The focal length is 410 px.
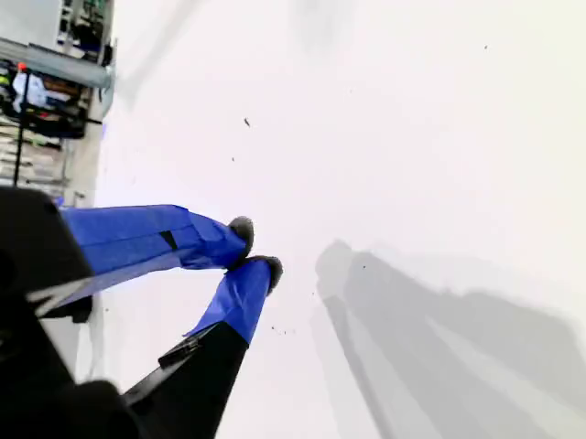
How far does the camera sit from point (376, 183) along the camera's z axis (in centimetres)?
15.0

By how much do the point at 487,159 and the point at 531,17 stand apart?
38mm

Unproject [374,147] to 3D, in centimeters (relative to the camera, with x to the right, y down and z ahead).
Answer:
(2.9, -2.6, 15.2)

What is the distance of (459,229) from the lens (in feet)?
0.401

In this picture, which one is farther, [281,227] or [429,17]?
[281,227]

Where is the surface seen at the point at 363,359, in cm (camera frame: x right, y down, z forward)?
(2.4, 5.1, 14.9)

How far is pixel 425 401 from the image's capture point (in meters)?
0.127

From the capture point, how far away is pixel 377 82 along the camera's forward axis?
0.154 meters

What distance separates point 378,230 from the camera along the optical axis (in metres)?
0.147

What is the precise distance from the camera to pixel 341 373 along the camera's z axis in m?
0.157

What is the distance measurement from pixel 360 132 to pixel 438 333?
78 mm

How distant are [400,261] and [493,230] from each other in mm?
33

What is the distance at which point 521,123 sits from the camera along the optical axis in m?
0.109

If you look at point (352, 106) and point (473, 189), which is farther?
point (352, 106)

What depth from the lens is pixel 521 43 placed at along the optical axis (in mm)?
111

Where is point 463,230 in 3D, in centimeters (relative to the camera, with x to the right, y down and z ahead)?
(4.9, 0.3, 12.1)

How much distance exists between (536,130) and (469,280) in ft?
0.143

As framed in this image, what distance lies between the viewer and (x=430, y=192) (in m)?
0.131

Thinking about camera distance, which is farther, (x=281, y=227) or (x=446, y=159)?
(x=281, y=227)

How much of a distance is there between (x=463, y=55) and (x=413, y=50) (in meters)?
0.021
